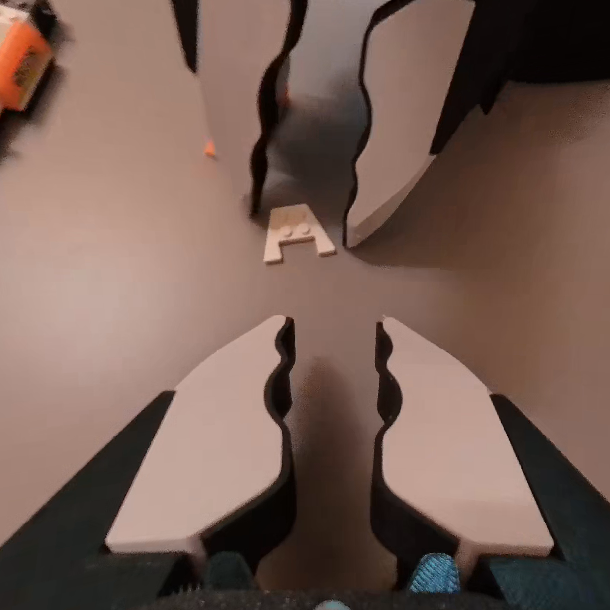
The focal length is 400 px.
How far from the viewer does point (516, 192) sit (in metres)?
0.20

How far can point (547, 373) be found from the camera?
170 mm

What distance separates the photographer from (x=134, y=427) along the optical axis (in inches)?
3.26

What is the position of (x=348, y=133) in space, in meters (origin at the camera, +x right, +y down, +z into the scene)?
(0.024, -0.081, 0.207)

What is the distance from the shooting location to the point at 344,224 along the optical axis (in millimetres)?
172

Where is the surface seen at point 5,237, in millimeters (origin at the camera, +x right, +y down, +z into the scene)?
(-121, -25, 181)

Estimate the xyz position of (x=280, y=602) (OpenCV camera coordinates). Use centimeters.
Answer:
(-0.3, 3.8, 4.7)

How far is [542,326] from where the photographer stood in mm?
178

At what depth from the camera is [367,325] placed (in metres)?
0.17

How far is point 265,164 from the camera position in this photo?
173mm

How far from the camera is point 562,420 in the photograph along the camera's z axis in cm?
16.3

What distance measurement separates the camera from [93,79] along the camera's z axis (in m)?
0.21
